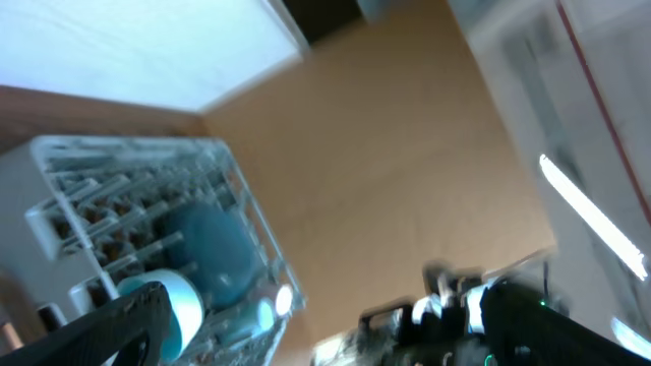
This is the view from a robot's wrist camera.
Tell me which way, left or right, the TCP should go for the light-blue cup. left
Would the jaws have to travel up or down in the wrist-cam image to be aimed directly at the light-blue cup? down
By how much should the gripper move forward to bring its tips level with the light-blue cup? Use centimetres. 21.2
